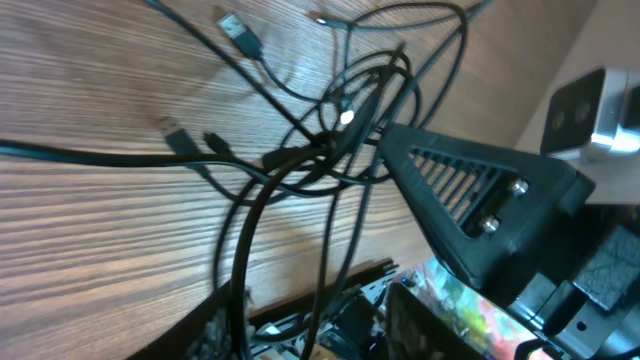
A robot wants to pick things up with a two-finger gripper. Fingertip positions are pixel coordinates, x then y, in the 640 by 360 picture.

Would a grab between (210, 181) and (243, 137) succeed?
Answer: Yes

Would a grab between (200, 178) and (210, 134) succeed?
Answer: Yes

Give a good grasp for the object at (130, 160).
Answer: [[157, 181], [166, 135]]

